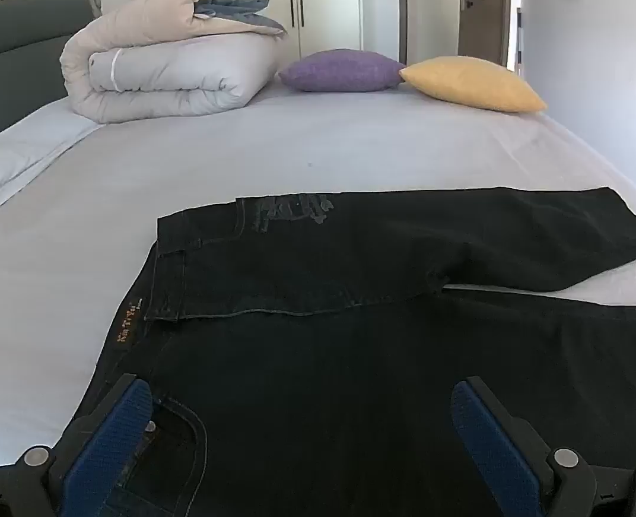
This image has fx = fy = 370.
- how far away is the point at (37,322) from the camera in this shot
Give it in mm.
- ~327mm
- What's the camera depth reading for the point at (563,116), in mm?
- ~1860mm
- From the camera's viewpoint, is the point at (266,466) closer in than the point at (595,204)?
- Yes
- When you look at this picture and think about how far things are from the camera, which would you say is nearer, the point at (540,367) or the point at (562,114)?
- The point at (540,367)
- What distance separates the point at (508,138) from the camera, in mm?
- ~725mm
